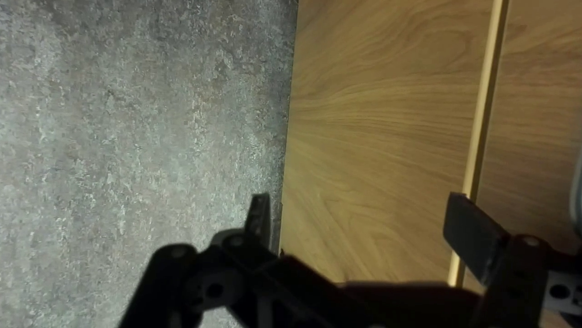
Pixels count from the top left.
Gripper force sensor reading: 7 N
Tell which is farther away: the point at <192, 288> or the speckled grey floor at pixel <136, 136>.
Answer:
speckled grey floor at pixel <136, 136>
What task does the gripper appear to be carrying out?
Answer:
No specific task is evident, as the open gripper is simply positioned near a wooden surface.
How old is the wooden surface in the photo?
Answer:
The photo cannot tell its age.
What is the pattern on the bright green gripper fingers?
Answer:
The gripper fingers are black, not green.
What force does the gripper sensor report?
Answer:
7 N
